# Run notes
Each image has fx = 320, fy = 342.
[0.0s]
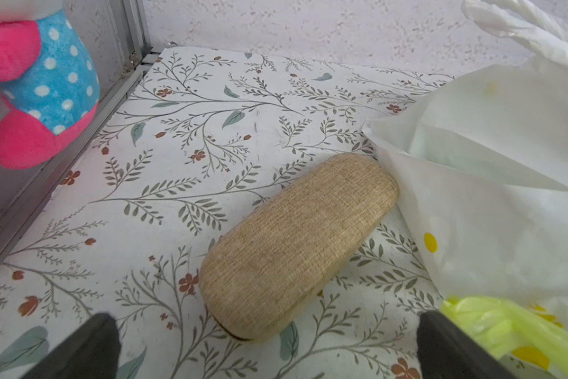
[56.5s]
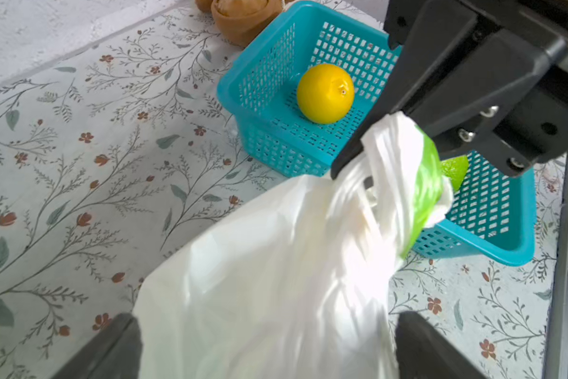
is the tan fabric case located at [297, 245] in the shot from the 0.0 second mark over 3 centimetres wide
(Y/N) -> Y
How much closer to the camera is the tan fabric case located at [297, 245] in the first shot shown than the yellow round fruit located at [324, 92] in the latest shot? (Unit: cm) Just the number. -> 26
